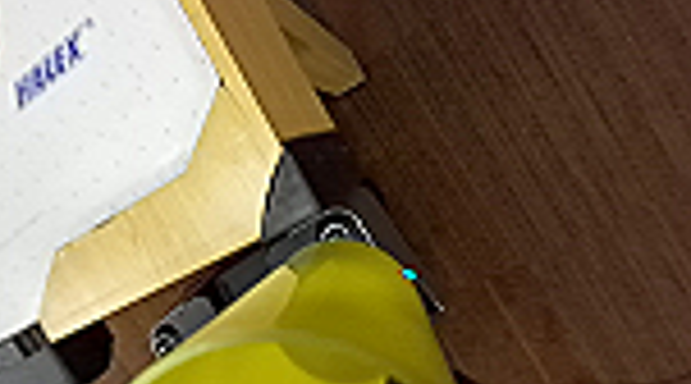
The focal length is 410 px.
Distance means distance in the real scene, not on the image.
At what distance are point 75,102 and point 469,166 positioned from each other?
33.08 inches

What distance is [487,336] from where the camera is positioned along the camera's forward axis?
1077mm

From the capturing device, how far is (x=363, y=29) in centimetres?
97.6

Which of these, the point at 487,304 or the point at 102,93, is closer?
the point at 102,93

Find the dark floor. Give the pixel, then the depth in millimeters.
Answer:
(574, 144), 914 millimeters

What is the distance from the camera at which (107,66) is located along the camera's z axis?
0.292m

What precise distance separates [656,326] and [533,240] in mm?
359

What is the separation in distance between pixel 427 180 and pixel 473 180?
0.110 meters

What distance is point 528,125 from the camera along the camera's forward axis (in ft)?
3.049

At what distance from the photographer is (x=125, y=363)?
1449 millimetres

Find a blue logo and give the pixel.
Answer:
(52, 66)

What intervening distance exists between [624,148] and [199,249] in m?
0.949

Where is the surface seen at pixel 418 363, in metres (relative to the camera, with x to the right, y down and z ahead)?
(0.018, 0.042, 0.100)

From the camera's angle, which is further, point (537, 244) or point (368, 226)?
point (537, 244)

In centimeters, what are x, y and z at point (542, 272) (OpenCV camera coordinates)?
(48.7, 19.9, 100.1)

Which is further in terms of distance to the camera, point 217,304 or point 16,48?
point 217,304

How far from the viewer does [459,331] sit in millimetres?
1095

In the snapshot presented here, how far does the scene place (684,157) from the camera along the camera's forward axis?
0.862 m

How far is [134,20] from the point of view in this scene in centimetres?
27.8
